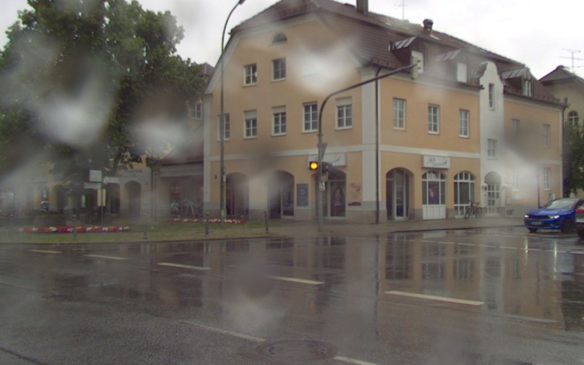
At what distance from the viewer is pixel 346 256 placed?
32458 mm

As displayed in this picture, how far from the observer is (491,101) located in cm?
3703

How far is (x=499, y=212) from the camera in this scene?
3716 cm

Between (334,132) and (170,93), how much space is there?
9978 millimetres

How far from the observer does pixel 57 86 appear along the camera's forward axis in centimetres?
2632

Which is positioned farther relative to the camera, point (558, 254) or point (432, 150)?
point (432, 150)

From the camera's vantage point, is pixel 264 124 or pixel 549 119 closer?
pixel 264 124

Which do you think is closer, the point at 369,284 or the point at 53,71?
the point at 53,71

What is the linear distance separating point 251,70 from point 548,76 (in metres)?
36.3

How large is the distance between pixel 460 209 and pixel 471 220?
1086 millimetres

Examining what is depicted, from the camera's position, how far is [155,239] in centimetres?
2259

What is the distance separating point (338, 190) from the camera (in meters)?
32.9

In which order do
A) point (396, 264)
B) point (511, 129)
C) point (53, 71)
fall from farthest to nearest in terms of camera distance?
1. point (511, 129)
2. point (396, 264)
3. point (53, 71)

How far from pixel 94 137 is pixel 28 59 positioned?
4628 millimetres

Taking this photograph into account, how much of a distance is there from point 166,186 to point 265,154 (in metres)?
10.4

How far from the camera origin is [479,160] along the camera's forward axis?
35.6m

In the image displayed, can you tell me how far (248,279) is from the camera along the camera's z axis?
3464cm

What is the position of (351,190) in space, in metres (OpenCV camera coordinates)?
(3.17, 0.38, 30.33)

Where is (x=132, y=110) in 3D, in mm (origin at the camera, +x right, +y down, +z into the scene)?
(-7837, -3453, 28807)

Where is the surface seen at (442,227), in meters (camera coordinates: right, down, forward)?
(7.87, 2.25, 29.96)

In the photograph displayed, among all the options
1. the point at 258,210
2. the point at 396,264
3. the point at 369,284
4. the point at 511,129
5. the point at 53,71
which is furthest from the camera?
the point at 511,129

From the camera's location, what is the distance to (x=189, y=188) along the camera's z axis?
141 ft

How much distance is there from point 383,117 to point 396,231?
645 centimetres
